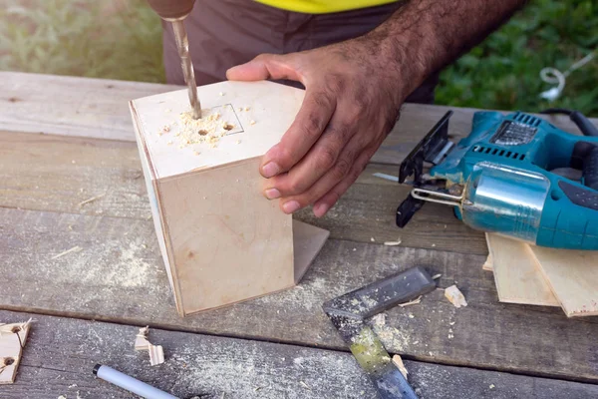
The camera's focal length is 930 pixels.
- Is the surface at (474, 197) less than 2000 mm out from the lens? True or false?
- true
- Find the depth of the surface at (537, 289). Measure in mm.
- 846 mm
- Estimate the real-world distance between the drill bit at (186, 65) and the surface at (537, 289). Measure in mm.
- 375 mm
